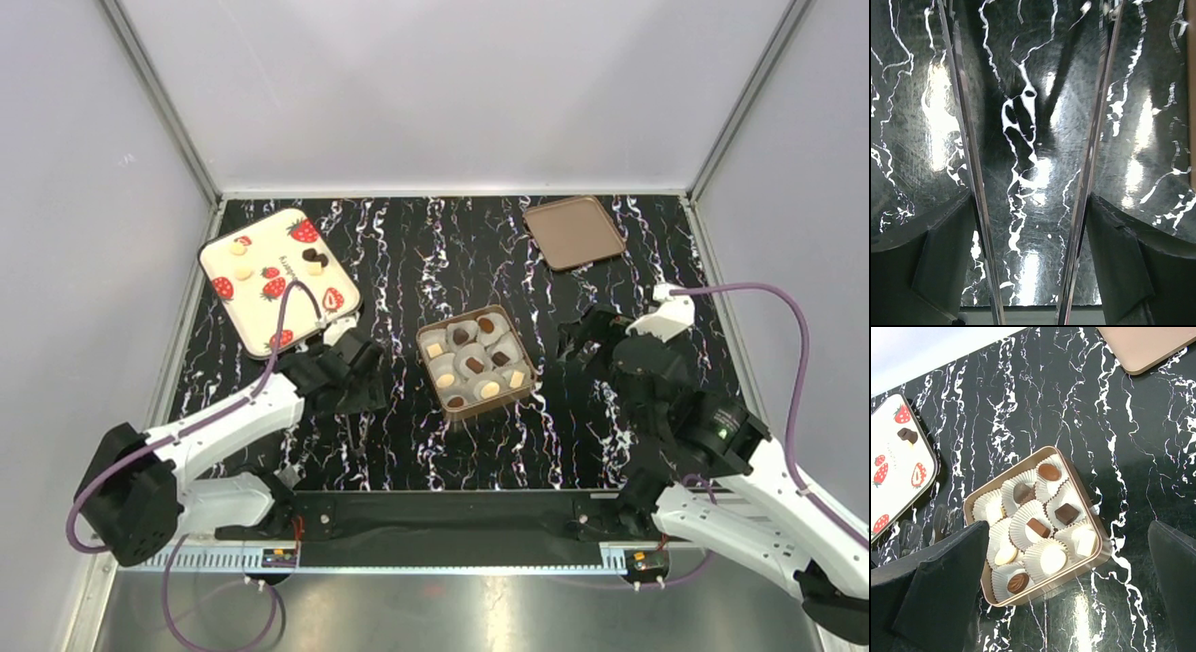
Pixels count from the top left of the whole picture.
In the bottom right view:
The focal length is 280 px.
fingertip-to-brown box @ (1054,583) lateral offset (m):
left: 0.020
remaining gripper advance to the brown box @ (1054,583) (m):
0.069
